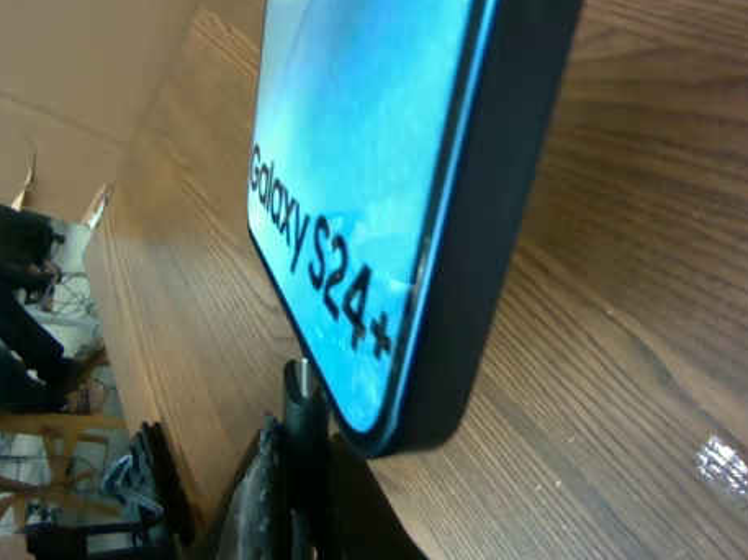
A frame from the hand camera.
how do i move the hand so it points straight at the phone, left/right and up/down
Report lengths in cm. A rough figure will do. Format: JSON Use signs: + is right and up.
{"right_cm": 0, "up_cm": 6}
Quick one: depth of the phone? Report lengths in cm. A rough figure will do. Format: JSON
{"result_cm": 6}
